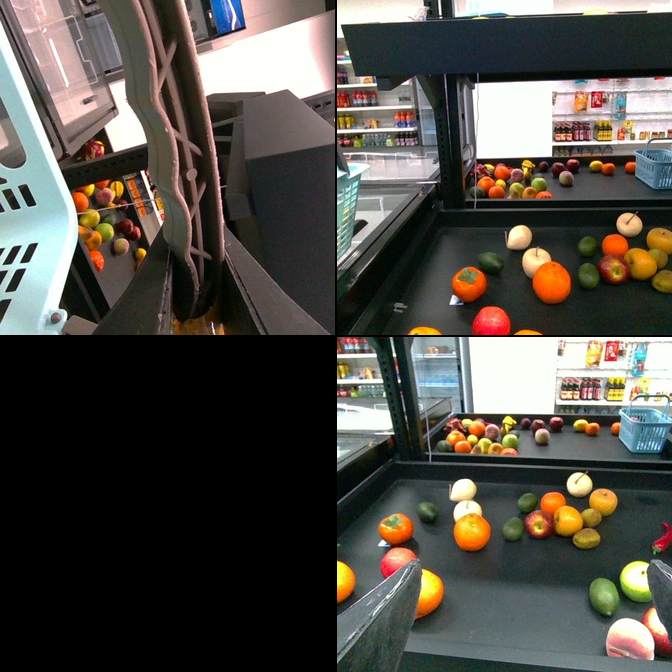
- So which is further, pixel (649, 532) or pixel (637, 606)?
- Pixel (649, 532)
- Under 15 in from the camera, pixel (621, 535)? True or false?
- False
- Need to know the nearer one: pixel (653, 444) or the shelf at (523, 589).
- The shelf at (523, 589)
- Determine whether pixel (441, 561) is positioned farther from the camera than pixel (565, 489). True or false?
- False
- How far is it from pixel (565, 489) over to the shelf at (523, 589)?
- Around 20 in
